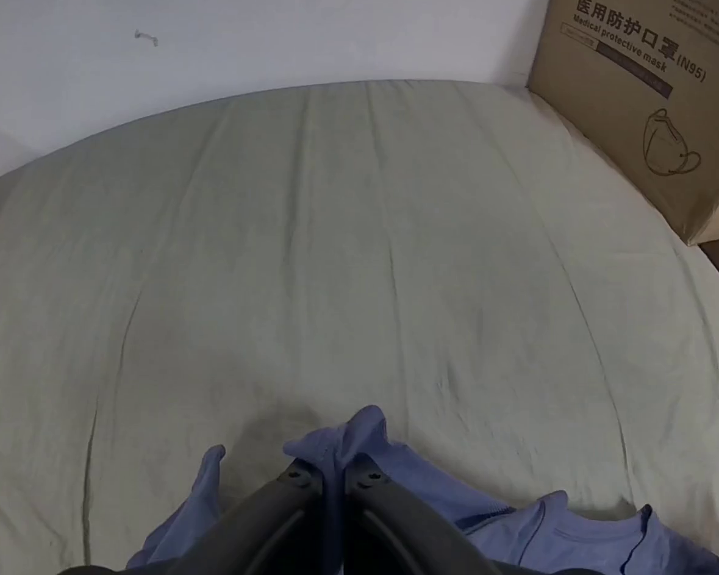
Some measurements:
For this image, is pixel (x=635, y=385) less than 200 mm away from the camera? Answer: no
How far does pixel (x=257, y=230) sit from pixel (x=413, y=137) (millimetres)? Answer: About 309 mm, straight-line.
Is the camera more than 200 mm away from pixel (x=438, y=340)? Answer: yes
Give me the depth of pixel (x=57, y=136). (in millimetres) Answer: The camera is 535 mm from pixel (x=57, y=136).
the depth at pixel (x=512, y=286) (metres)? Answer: Depth: 0.353 m.
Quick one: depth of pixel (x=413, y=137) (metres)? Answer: About 0.527 m from the camera.
